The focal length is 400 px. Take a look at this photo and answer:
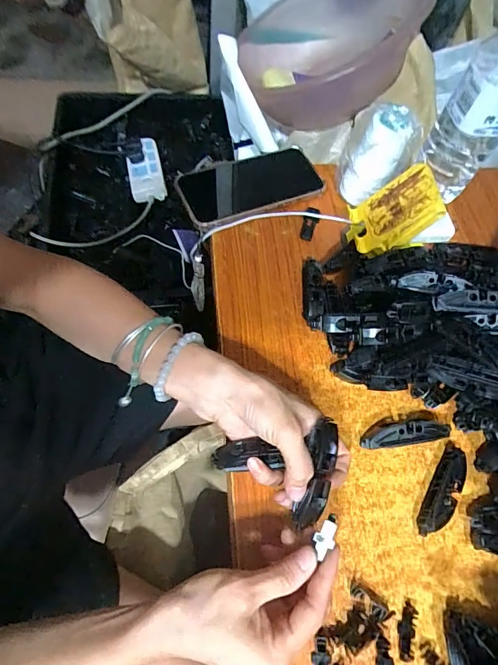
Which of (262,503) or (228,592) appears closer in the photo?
(228,592)

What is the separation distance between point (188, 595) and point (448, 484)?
0.23m

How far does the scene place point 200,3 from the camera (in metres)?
1.28

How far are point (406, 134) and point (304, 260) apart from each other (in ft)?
0.52

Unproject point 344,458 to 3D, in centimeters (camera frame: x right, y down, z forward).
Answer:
(7.5, 10.0, 31.6)

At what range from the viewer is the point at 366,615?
297 millimetres

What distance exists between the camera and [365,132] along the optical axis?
426 mm

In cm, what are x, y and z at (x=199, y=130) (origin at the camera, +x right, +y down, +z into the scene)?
(-12.9, -52.3, 103.6)

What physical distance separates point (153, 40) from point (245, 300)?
0.75m

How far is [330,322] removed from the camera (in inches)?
14.68

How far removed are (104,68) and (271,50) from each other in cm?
107.3

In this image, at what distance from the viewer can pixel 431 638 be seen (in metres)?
0.30

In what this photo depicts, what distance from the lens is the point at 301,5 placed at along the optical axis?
0.87 meters

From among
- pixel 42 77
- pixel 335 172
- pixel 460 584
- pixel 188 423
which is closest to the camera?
pixel 460 584

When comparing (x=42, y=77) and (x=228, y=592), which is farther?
(x=42, y=77)

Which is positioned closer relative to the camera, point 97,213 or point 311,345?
point 311,345

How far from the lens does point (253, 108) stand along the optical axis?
69.9cm

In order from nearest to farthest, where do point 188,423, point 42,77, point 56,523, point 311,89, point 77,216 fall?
point 56,523, point 188,423, point 311,89, point 77,216, point 42,77

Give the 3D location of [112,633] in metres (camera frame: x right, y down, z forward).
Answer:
(-0.088, 0.193, 0.256)

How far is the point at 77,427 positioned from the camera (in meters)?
0.48

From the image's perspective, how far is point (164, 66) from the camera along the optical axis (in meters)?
0.94

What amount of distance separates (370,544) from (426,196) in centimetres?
31.5

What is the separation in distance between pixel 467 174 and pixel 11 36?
2022 millimetres
